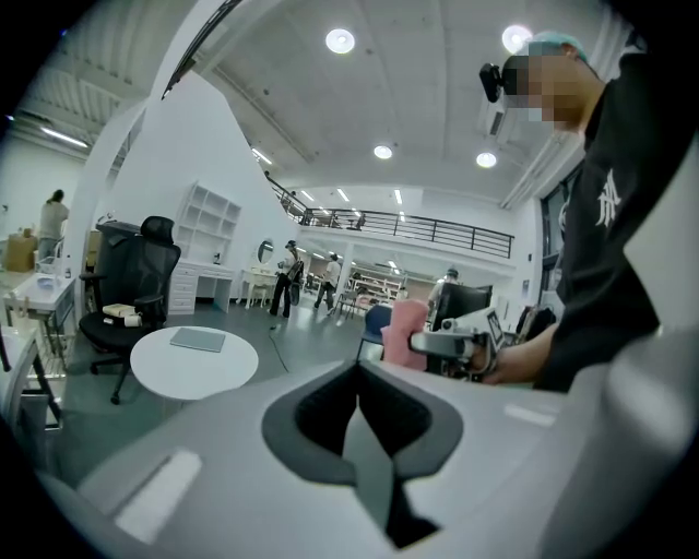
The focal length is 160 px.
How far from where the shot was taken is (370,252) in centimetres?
626.7

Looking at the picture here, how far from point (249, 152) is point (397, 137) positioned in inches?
165.14

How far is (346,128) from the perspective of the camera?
13.860 feet

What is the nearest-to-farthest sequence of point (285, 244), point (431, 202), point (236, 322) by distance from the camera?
1. point (236, 322)
2. point (285, 244)
3. point (431, 202)

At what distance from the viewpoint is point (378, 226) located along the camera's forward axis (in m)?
5.957

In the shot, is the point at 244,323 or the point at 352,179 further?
the point at 352,179

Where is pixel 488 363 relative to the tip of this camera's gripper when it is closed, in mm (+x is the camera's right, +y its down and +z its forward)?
(184, 70, 69)

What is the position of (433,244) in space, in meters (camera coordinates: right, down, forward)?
(2.488, -1.028, 4.825)

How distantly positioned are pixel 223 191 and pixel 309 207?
207.17 inches

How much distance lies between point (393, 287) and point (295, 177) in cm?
631.1

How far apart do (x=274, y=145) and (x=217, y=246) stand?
18.287 feet

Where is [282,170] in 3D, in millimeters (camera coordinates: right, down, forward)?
(-3321, -4925, 6509)

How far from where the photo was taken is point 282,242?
4.234m

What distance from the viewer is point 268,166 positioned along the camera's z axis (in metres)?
6.387

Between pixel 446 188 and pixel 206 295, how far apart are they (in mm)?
7165

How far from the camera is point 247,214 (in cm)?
298.1

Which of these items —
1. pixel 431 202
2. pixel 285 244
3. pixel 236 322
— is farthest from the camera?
pixel 431 202

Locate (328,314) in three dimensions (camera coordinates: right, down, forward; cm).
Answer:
(-75.0, 112.6, 469.4)

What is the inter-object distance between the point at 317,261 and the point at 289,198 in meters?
2.895

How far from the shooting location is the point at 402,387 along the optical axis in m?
0.071

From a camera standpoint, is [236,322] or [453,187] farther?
[453,187]

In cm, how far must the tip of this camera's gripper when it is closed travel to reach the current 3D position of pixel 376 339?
224.2

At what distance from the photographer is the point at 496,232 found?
4258 millimetres

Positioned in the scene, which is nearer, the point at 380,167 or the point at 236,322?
the point at 236,322

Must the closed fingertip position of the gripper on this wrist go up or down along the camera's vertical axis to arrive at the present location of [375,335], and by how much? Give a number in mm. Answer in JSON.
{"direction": "down", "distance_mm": 800}

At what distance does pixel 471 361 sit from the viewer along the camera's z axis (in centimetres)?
19.5

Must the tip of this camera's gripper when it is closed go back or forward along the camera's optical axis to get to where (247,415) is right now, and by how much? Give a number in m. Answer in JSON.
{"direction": "back", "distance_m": 0.069}
